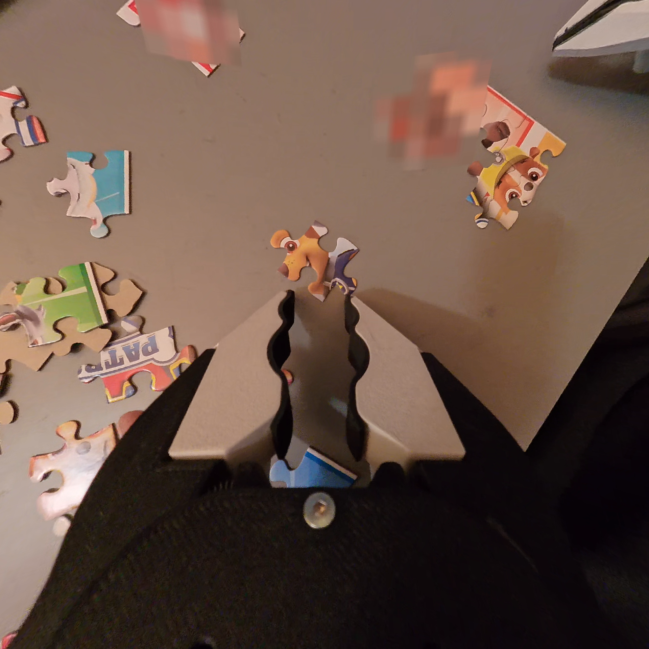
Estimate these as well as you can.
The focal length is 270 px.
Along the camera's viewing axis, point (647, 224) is 18 cm out.
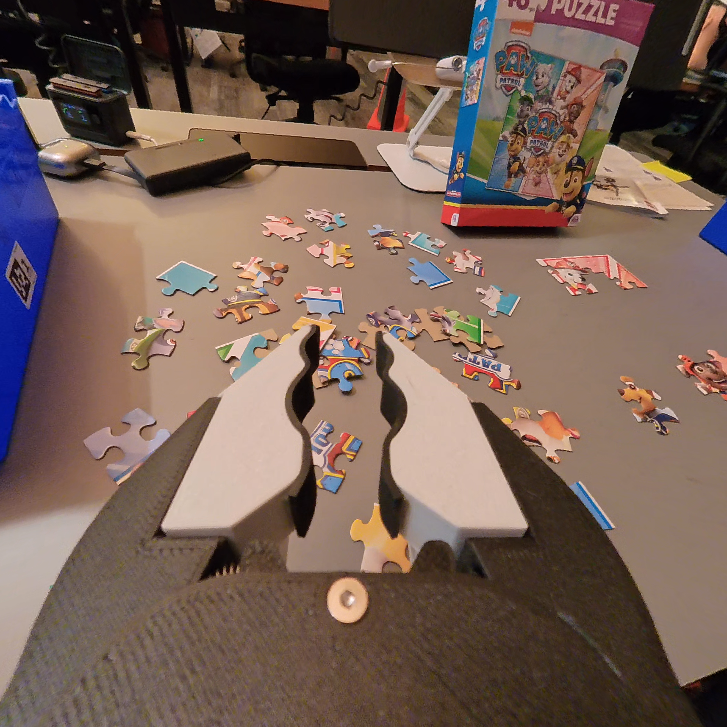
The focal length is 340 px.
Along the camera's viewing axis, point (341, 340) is 28 cm out.
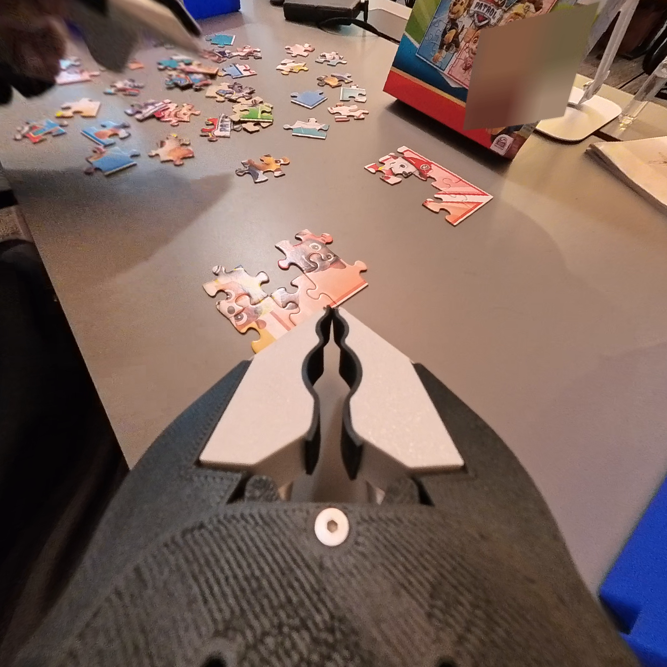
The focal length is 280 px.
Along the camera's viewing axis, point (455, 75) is 30 cm out.
